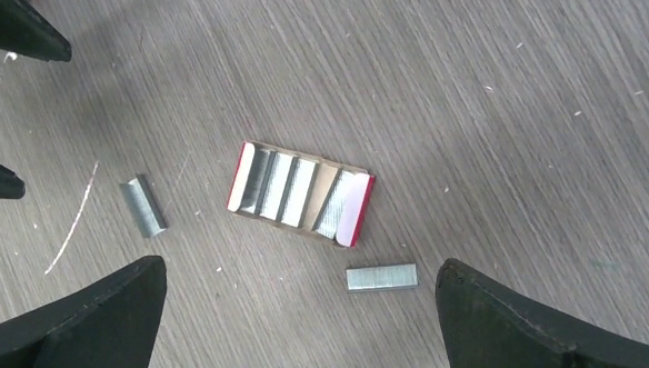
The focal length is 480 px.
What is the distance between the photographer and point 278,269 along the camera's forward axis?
26.1cm

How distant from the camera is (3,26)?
23.0 cm

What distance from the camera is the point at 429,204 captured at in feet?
0.809

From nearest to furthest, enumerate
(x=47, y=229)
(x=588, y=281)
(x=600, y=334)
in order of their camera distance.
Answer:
(x=600, y=334), (x=588, y=281), (x=47, y=229)

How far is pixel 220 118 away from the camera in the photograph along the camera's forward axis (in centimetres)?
27.2

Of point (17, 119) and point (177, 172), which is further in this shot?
point (17, 119)

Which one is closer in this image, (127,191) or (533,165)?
(533,165)

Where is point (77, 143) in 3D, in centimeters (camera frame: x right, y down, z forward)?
(-15.2, -2.5, 29.0)

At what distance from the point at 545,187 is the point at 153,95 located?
21.8 centimetres

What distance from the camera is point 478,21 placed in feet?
0.809

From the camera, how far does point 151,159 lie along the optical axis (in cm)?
28.0

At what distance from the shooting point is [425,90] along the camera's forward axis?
0.250 m

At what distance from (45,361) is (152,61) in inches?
9.21

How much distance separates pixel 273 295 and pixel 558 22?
0.651ft

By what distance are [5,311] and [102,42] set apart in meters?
0.183

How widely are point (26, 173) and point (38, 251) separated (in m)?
0.050

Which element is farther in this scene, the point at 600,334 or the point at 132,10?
the point at 132,10

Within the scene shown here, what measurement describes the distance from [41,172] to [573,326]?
0.306 m

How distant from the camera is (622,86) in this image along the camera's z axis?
0.232m

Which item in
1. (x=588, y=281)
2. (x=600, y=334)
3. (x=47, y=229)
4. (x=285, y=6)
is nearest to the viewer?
(x=600, y=334)

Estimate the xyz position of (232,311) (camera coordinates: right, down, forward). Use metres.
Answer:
(-0.052, 0.072, 0.265)

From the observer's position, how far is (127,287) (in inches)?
4.55

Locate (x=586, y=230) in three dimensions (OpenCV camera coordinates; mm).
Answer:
(125, 22, 232)
